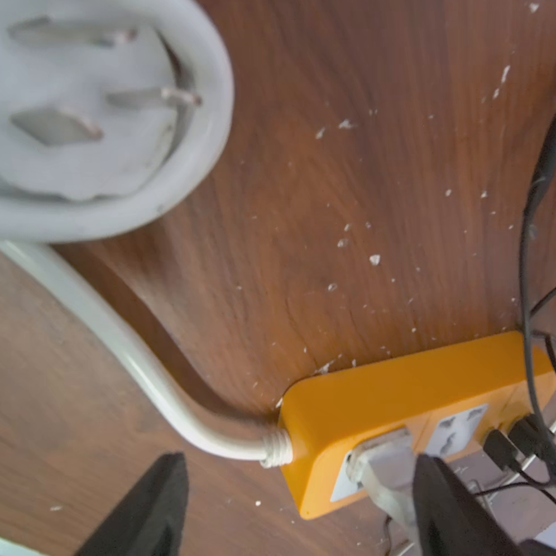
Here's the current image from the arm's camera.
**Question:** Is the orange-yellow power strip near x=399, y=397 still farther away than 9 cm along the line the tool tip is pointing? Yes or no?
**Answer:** no

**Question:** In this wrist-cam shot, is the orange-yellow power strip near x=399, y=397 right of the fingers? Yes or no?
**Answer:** yes

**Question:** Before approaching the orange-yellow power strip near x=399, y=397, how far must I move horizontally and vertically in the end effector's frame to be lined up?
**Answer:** 4.6 cm to the right and 4.8 cm down

